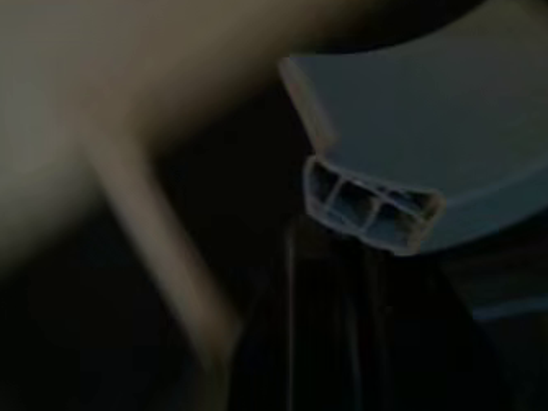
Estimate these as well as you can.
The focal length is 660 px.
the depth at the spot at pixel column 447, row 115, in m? 0.088 m
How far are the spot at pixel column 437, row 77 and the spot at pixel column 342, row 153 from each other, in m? 0.023 m
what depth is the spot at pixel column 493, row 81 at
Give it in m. 0.091 m
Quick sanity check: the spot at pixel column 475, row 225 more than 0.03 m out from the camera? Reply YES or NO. YES
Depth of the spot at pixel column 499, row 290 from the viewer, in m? 0.100 m
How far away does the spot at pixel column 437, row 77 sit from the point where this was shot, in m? 0.096 m
